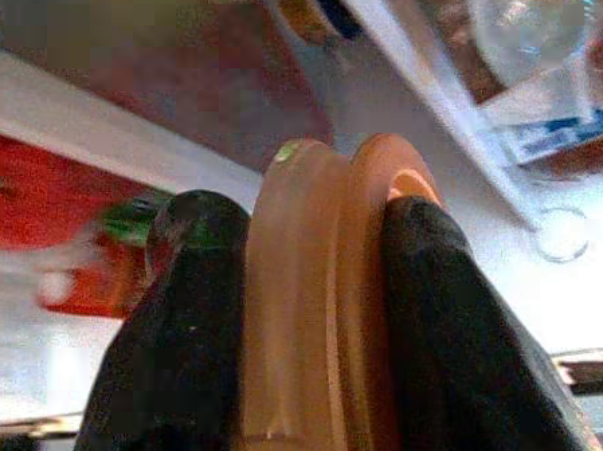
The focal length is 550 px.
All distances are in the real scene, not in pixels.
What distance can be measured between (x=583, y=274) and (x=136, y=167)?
382 millimetres

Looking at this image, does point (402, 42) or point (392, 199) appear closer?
point (392, 199)

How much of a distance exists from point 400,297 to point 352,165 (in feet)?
0.10

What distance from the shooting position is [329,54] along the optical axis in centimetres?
58.1

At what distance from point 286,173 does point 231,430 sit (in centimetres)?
4.6

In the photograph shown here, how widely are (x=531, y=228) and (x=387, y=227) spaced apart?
44.7 centimetres

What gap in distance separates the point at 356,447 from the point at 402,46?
0.15m

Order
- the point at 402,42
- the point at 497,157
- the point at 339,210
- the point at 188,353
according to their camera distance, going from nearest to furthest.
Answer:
1. the point at 188,353
2. the point at 339,210
3. the point at 402,42
4. the point at 497,157

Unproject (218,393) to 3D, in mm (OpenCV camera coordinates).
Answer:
(-9, 18, 60)

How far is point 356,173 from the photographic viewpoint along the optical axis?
9.4 centimetres

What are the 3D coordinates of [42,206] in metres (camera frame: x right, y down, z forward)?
(-0.190, -0.014, 0.386)

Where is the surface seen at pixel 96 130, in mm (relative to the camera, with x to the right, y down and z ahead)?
(-105, -48, 269)

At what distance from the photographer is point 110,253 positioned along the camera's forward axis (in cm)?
46.8

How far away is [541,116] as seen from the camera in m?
0.29

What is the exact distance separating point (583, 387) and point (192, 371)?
0.49 m

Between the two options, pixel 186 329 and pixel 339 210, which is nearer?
pixel 186 329

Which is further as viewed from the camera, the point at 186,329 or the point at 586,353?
the point at 586,353

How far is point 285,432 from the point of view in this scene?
0.214 ft

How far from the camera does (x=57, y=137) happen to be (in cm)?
24.7

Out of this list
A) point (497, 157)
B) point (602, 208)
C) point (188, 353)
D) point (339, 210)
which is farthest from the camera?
point (602, 208)

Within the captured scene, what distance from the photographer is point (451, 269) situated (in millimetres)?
71

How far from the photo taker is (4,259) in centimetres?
41.5

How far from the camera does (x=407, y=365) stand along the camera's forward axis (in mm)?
69
